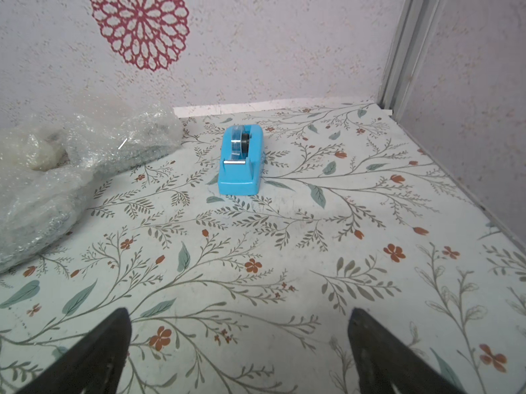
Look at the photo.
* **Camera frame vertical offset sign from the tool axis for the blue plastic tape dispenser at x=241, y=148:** Up
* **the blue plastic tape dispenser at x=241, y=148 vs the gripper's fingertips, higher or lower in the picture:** Higher
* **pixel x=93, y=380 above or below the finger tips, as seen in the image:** Below
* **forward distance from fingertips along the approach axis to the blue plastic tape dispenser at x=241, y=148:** 0.22m
